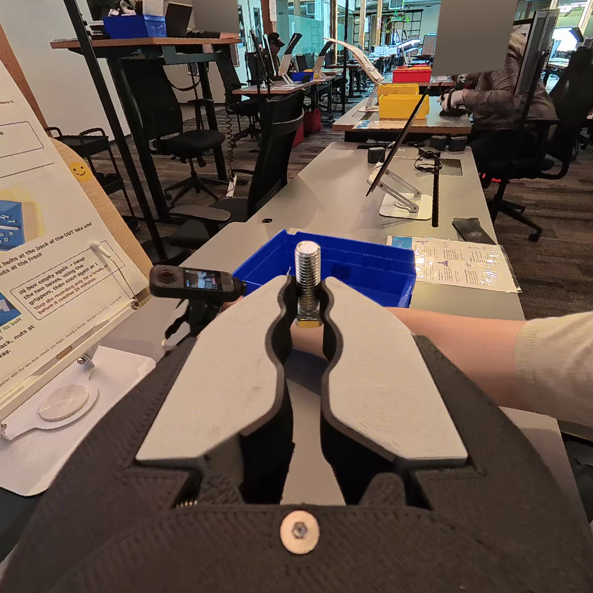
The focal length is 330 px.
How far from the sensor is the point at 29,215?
380 mm

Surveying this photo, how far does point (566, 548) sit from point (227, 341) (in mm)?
81

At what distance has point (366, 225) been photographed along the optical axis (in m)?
1.024

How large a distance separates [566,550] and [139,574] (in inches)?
2.51

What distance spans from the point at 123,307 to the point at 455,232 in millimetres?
890

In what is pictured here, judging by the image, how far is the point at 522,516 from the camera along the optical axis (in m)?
0.053

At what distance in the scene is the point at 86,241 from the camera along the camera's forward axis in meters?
0.431

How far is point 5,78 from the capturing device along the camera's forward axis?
14.60 inches

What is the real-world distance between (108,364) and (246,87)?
16.068 ft

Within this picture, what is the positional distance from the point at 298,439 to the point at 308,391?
78 millimetres

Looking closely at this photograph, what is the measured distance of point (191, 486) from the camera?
6.1 cm

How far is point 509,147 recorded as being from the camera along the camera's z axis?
184.8cm

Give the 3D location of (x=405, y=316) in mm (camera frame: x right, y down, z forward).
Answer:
(145, 27, 429)

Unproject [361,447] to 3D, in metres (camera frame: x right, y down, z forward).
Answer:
(0.013, 0.031, 0.066)

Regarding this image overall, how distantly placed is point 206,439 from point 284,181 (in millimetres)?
1733

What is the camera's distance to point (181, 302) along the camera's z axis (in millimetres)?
554

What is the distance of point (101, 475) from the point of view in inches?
2.44

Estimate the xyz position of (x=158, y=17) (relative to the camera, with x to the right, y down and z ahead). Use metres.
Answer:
(-0.812, -1.645, 2.016)
